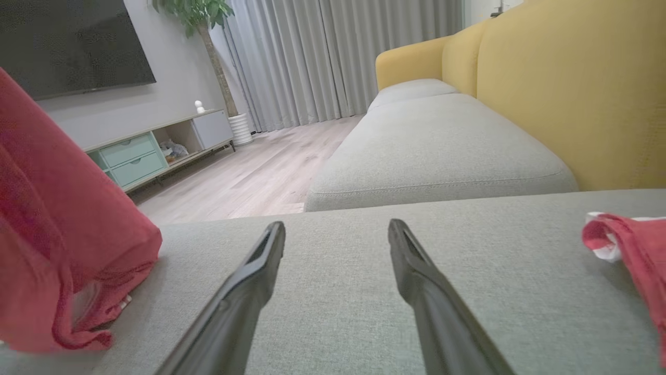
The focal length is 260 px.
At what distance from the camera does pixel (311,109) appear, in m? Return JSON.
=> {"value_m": 3.566}
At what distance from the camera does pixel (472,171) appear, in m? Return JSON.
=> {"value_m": 0.494}
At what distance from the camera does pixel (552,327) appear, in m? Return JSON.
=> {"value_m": 0.168}
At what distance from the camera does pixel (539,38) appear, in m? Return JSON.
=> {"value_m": 0.641}
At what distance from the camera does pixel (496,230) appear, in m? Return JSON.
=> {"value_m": 0.273}
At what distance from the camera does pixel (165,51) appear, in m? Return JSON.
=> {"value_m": 2.526}
